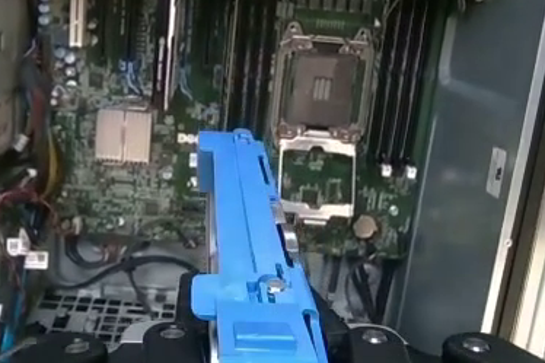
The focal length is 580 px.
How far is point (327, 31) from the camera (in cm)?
46.4
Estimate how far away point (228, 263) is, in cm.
14.1
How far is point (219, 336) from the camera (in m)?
0.110
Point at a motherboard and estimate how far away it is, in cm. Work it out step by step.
Location: (273, 9)
Opposite edges: (52, 67), (431, 63)
Apparent size = √((431 − 52)² + (67 − 63)²) = 379 px
Physical size ≈ 30.8 cm
Distance = focal length × physical size / apparent size = 580 × 30.8 / 379 = 47.1 cm
